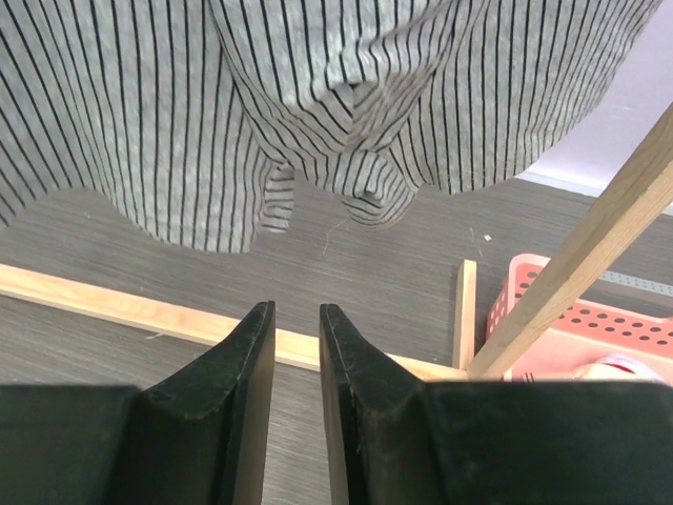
distance camera to pixel (611, 374) (millimetres):
339
depth reading for pixel (94, 291) (millimetres):
390
line length pixel (94, 291) to pixel (611, 374) (millimetres):
421
pixel (354, 371) distance from lens (millimetres):
87
pixel (398, 319) camera depth (millimetres):
444
